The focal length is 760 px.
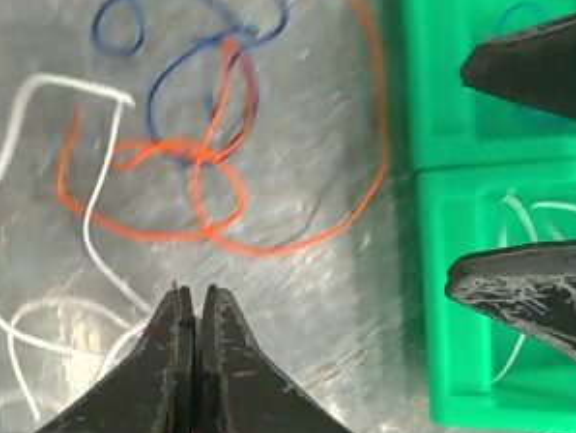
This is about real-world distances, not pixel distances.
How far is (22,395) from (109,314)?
47mm

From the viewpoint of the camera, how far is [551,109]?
23.0cm

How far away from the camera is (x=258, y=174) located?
35.2 centimetres

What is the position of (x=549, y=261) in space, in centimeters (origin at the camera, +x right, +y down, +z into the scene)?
(5.5, 1.0, 16.6)

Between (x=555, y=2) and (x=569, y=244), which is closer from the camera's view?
(x=569, y=244)

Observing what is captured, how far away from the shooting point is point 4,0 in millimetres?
294

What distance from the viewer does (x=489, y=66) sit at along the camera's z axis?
0.728ft

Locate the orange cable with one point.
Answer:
(383, 122)

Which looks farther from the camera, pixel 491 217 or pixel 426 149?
pixel 491 217

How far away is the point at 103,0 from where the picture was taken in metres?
0.317

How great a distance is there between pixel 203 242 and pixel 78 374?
7.9 cm

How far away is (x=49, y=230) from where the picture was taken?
0.975 feet

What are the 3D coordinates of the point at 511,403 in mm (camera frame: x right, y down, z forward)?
(100, 85, 356)

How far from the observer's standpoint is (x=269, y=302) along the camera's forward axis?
0.351 m

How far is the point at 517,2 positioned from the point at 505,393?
224mm

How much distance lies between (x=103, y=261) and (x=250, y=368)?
21.7 centimetres

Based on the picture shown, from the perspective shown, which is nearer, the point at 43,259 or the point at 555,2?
the point at 43,259

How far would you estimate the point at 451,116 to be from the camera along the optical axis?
0.364m
